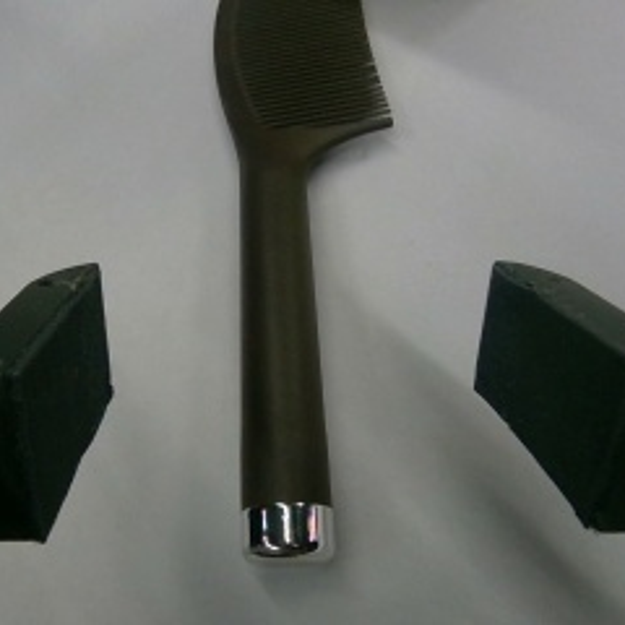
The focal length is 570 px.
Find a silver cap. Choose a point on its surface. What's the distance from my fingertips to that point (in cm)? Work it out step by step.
Where the fingertips would meet: at (299, 345), depth ≈ 11.2 cm
Silver cap: at (287, 527), depth ≈ 10.9 cm
Forward = object depth - fingertip depth = 10.9 - 11.2 = -0.3 cm
Right of the fingertips ≈ -0.2 cm
Down from the fingertips ≈ 3.5 cm
Distance = √(forward² + right² + down²) = √((-0.3)² + (-0.2)² + 3.5²) = 3.5 cm
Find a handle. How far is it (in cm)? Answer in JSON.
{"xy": [285, 454], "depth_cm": 11.5}
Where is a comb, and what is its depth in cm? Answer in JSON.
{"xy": [298, 84], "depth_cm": 17.6}
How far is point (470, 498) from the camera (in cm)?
11.9
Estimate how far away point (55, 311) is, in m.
0.084
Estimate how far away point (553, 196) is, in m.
0.143
